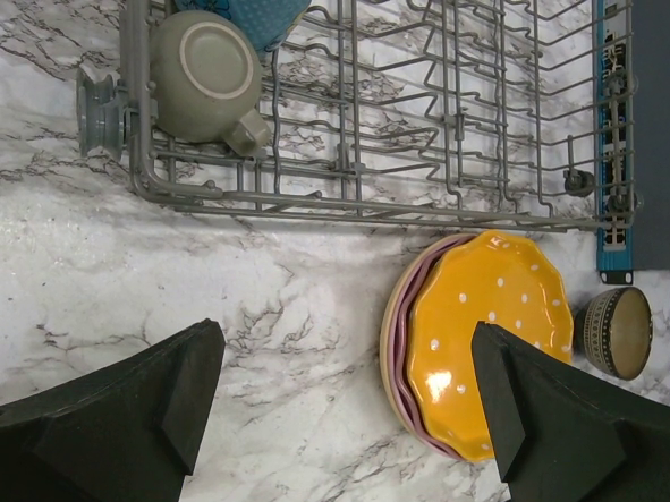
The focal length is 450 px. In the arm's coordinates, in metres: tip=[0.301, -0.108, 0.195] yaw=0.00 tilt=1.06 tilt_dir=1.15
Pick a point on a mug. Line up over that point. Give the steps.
Mug: at (205, 62)
Spot straight below the gripper: (197, 315)
Gap right in the image ≈ -0.018 m
Gap up in the image ≈ 0.138 m
Image right, in the arm's axes = (cos(yaw), sin(yaw)) = (cos(0.00), sin(0.00)) = (1.000, 0.000)
Image up, in the arm's axes = (-sin(yaw), cos(yaw)) = (0.000, 1.000)
Move = gap right × image right + gap up × image up = -0.018 × (1.000, 0.000) + 0.138 × (0.000, 1.000) = (-0.018, 0.138) m
Goal = tip + move = (0.301, -0.108) + (-0.018, 0.138) = (0.283, 0.030) m
Length of the move = √((-0.018)² + 0.138²) = 0.139 m
Lined up before the move (within 0.02 m)? 0.139 ≥ 0.02, so no
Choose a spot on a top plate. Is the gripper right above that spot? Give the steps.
Top plate: at (494, 278)
Spot straight below the gripper: (197, 315)
Gap right in the image ≈ 0.241 m
Gap up in the image ≈ 0.030 m
Image right, in the arm's axes = (cos(yaw), sin(yaw)) = (cos(0.00), sin(0.00)) = (1.000, 0.000)
Image up, in the arm's axes = (-sin(yaw), cos(yaw)) = (0.000, 1.000)
Move = gap right × image right + gap up × image up = 0.241 × (1.000, 0.000) + 0.030 × (0.000, 1.000) = (0.241, 0.030) m
Goal = tip + move = (0.301, -0.108) + (0.241, 0.030) = (0.542, -0.078) m
Length of the move = √(0.241² + 0.030²) = 0.243 m
Lined up (within 0.02 m)? 0.243 ≥ 0.02, so no
